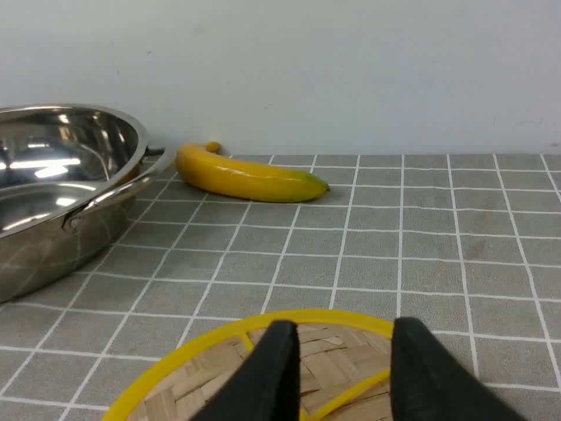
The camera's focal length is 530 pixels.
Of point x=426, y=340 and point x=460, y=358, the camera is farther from point x=460, y=358.
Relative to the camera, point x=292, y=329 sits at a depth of 0.110 m.
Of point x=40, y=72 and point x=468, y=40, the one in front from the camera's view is point x=468, y=40.
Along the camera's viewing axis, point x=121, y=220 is 0.449 m out.
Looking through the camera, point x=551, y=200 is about 0.444 m away.
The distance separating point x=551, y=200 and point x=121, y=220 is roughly 0.366 m.
